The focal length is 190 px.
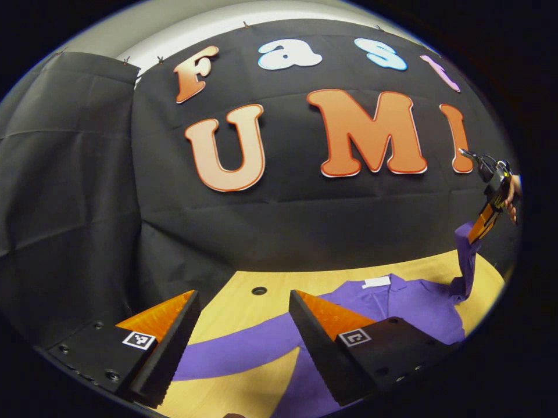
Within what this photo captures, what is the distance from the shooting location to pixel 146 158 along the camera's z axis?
27.40 inches

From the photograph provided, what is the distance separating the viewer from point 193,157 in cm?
66.3

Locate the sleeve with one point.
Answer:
(465, 267)

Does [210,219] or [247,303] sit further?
[210,219]

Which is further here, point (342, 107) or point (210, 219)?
point (210, 219)

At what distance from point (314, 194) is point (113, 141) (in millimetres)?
935

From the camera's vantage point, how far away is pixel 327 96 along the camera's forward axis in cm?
48.2

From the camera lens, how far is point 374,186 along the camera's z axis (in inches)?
21.56

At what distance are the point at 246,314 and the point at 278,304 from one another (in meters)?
0.103

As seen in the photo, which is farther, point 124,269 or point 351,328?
point 124,269

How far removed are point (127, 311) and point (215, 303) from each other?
1.578 feet

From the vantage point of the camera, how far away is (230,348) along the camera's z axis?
0.303 meters

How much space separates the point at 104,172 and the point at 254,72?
798 millimetres

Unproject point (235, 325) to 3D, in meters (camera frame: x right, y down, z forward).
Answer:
(-0.098, 0.353, 0.396)

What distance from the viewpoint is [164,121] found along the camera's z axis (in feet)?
2.176

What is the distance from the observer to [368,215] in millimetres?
590

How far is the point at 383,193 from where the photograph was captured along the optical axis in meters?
0.551

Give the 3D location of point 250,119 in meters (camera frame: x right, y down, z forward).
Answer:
(-0.084, -0.354, 0.571)
